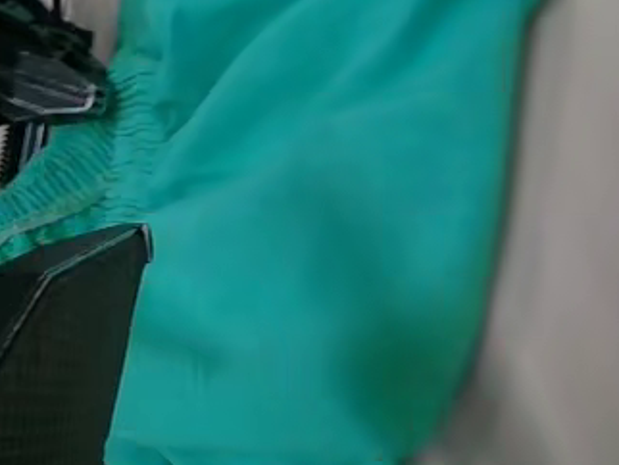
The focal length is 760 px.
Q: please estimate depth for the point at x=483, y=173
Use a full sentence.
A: The point at x=483, y=173 appears at a camera distance of 14.6 centimeters.
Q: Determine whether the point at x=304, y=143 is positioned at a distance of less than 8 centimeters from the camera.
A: nope
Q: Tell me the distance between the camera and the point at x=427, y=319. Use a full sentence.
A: The point at x=427, y=319 is at a depth of 14.9 centimeters.
